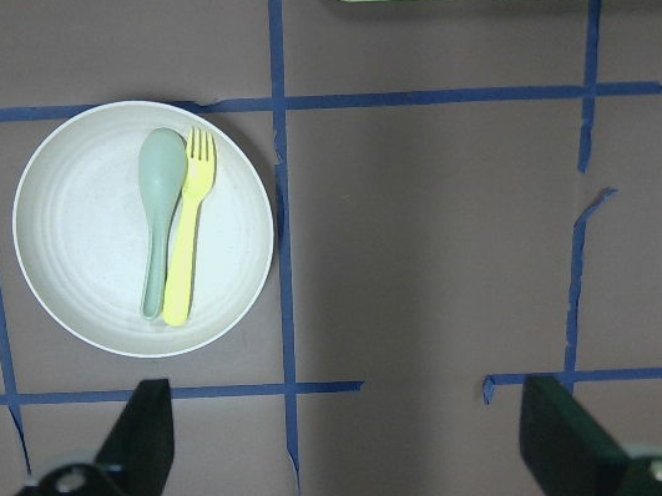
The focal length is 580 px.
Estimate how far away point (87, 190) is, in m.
0.463
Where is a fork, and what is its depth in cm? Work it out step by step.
Position in the image: (200, 147)
Edge pixels: (175, 326), (204, 131)
Size in pixels = sqrt((204 - 175)^2 + (326 - 131)^2) = 197 px
Real size: about 15.6 cm
Depth = focal length * real size / size in pixels = 580 * 15.6 / 197 = 45.9 cm
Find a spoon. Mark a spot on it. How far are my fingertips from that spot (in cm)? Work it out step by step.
Where the fingertips would meet: at (345, 392), depth: about 15.9 cm
Spoon: at (161, 158), depth: about 44.1 cm
Ahead = object depth - fingertip depth = 44.1 - 15.9 = 28.2 cm
Right of the fingertips: about -11.8 cm
Down from the fingertips: about -10.8 cm
Straight-line distance = sqrt(ahead^2 + right^2 + down^2) = sqrt(28.2^2 + (-11.8)^2 + (-10.8)^2) = 32.4 cm
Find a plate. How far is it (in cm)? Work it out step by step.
Position in the image: (81, 233)
Edge pixels: (25, 170), (261, 288)
Size in pixels = sqrt((261 - 25)^2 + (288 - 170)^2) = 264 px
Real size: about 19.8 cm
Depth = focal length * real size / size in pixels = 580 * 19.8 / 264 = 43.5 cm
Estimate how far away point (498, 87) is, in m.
0.446
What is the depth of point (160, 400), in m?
0.133
